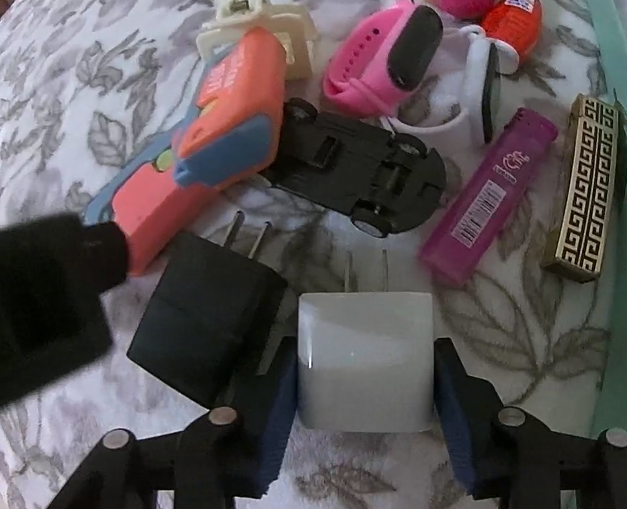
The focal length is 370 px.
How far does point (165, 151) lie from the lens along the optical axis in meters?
0.146

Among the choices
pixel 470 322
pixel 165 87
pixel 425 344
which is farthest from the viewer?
pixel 165 87

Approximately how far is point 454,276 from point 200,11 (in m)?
0.221

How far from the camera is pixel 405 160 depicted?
0.375ft

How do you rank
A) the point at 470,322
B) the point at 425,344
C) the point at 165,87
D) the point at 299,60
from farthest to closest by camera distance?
the point at 165,87 → the point at 299,60 → the point at 470,322 → the point at 425,344

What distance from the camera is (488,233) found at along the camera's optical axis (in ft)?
0.384

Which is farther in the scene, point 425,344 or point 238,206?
point 238,206

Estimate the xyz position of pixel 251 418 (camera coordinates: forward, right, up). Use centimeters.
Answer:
(7.9, -1.5, -3.8)

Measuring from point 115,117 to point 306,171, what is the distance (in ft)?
0.470

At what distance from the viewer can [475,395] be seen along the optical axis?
80mm

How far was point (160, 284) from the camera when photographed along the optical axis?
122mm

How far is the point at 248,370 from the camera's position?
0.116 meters

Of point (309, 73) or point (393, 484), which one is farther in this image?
point (309, 73)

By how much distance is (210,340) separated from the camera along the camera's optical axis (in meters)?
0.112

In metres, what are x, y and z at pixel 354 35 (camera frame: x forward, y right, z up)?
(0.146, 0.016, 0.100)

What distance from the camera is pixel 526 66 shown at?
0.450ft

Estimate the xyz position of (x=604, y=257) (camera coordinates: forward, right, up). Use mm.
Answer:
(111, 113, -2)

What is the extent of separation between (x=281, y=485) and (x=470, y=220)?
12.1 centimetres

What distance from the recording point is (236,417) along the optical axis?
78 mm

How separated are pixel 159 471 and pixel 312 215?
0.105 m

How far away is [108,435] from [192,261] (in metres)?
0.066

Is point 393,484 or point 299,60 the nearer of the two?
point 393,484

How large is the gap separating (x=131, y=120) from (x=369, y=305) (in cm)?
17.0
